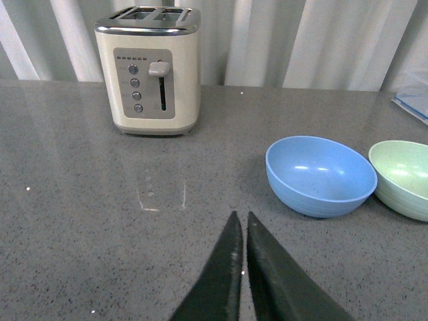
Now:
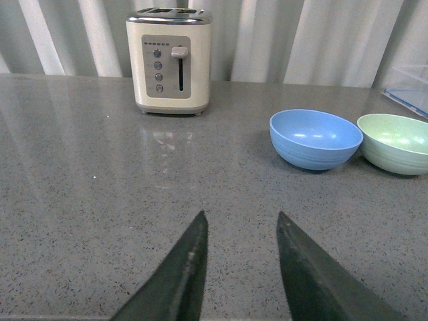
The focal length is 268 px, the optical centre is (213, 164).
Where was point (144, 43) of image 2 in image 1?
[117, 58]
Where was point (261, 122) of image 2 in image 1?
[257, 142]
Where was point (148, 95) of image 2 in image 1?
[126, 115]
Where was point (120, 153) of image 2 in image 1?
[91, 193]
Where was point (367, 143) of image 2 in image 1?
[381, 185]
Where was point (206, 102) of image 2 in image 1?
[194, 121]
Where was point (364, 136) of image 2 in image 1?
[378, 177]
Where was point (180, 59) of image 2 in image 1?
[161, 77]
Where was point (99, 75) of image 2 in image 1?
[79, 79]
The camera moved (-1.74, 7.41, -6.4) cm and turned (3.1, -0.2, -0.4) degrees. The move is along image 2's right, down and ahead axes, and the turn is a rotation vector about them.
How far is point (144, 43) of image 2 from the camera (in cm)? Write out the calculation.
In image 1: (117, 58)
Lens distortion: small
Without the rotation = (117, 58) rotated by (-3.1, 0.2, 0.4) degrees = (121, 74)
Disparity in y = 74 - 43 = 31 px
Pixels from centre = 74 - 164 = -90 px
Depth = (focal length * move down - pixels from centre * move ahead) / disparity = (268 * 7.41 - (-90) * (-6.4)) / 31 = (1985.88 - 576) / 31 = 1409.88 / 31 = 45.5 cm
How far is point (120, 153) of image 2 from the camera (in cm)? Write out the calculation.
In image 1: (91, 193)
Lens distortion: small
Without the rotation = (91, 193) rotated by (-3.1, 0.2, 0.4) degrees = (91, 207)
Disparity in y = 207 - 153 = 54 px
Pixels from centre = 207 - 164 = 43 px
Depth = (focal length * move down - pixels from centre * move ahead) / disparity = (268 * 7.41 - 43 * (-6.4)) / 54 = (1985.88 - (-275.2)) / 54 = 2261.08 / 54 = 41.9 cm
